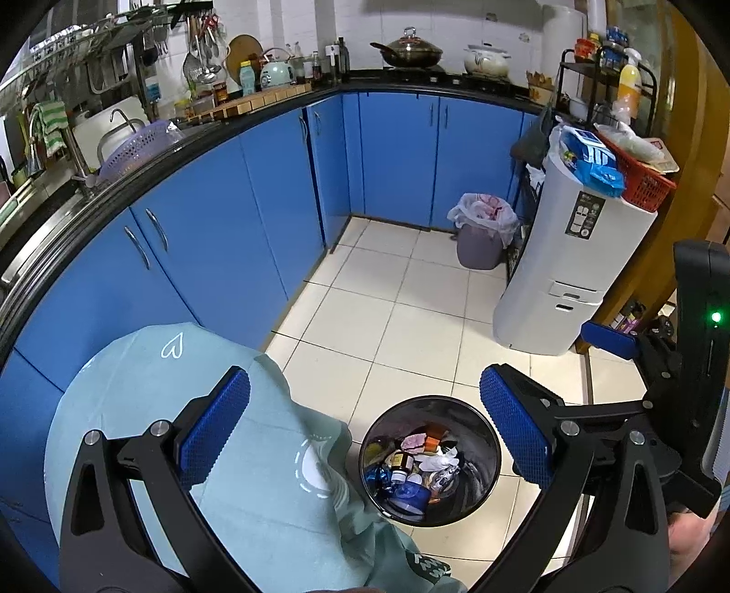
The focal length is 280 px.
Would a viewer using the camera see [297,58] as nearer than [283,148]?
No

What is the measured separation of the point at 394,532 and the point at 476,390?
65.9 centimetres

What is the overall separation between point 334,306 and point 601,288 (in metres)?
1.024

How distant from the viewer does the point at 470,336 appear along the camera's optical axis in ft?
3.440

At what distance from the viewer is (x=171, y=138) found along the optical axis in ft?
1.874

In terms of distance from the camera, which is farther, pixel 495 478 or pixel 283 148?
pixel 283 148

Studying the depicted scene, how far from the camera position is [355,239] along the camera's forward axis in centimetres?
148.6

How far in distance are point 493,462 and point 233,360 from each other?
0.425 metres

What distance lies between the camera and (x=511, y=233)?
1.117m

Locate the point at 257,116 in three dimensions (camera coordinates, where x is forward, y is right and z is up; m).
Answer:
(0.665, -0.314, 0.522)

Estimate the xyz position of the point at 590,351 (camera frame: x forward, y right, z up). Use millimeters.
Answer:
(894, 962, -243)

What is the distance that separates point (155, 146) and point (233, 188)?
280 mm

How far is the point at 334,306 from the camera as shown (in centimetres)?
118.1

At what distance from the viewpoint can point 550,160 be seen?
0.570 metres

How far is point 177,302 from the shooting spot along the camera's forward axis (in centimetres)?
58.6

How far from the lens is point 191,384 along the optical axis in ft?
1.010

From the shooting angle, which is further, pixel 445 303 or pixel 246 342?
pixel 445 303

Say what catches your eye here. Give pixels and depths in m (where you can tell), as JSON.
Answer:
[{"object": "plastic bag", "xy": [497, 220], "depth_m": 1.125}, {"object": "red basket", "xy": [639, 178]}, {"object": "pale green cloth", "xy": [151, 378], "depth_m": 0.309}, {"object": "black round trash bin", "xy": [483, 429], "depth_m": 0.404}, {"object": "white appliance", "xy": [575, 273], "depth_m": 0.666}]
